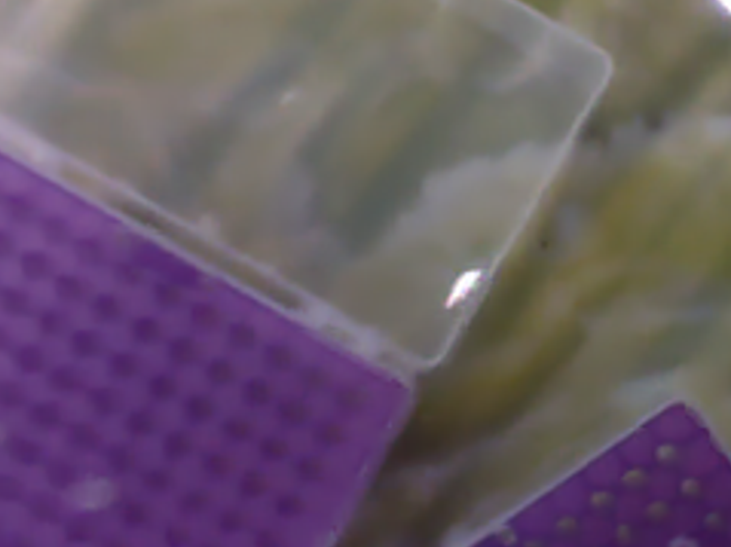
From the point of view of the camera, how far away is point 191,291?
0.30 meters

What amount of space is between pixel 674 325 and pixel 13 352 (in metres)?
0.15

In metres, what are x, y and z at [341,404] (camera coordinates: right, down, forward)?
(-0.005, 0.028, 0.299)

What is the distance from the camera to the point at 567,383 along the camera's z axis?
0.34m

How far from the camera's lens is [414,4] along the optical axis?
0.34 metres

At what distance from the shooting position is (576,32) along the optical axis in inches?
13.22

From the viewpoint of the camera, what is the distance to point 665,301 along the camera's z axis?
33.4cm

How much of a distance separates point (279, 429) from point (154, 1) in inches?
4.54

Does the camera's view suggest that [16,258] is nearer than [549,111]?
Yes

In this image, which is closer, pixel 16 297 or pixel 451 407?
pixel 16 297

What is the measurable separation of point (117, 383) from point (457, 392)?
0.08 metres

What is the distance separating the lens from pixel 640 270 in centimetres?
33.4

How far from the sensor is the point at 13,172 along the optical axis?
12.08 inches

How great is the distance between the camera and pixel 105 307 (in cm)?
30.4

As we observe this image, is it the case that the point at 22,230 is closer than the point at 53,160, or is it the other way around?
the point at 22,230

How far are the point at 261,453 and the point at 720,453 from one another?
3.87 inches

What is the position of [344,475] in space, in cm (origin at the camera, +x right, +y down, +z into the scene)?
(-0.4, 4.3, 29.9)

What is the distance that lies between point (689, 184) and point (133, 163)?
0.14m

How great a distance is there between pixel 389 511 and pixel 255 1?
0.13 metres

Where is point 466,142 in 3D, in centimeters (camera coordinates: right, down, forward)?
(2.5, -3.2, 33.9)

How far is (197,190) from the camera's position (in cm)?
34.6
